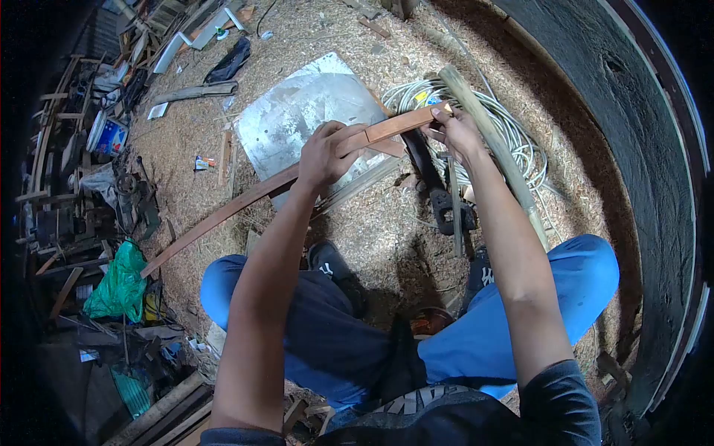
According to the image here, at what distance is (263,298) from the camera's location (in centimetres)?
25.9

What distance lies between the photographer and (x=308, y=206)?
0.38 m

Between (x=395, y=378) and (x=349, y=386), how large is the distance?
0.295 feet

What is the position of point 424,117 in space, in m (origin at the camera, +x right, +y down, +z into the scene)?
(0.115, -0.220, 0.401)

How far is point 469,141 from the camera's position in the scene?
0.34 meters

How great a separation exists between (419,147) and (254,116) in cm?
42.7

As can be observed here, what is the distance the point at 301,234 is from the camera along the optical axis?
35.4cm

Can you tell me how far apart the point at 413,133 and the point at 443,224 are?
258mm

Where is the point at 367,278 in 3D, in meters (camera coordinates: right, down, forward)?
(0.005, 0.153, 0.709)

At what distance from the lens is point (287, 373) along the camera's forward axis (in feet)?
1.06

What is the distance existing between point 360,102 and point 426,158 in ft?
0.76

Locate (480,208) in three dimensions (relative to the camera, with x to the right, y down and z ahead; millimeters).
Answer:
(183, -33, 332)

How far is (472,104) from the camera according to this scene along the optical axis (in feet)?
1.53

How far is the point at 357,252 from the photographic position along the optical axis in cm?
70.6

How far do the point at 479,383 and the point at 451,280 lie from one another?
0.36 m

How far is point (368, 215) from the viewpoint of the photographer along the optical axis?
660 millimetres

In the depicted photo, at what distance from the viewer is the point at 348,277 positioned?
691 millimetres
